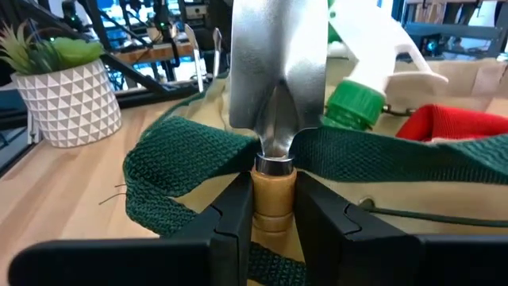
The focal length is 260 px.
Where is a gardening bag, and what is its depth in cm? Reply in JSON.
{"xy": [443, 179], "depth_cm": 9.7}
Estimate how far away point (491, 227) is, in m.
0.102
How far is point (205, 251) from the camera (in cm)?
3.5
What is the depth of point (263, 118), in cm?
9.1
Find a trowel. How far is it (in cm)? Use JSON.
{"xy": [279, 30], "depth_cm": 8.7}
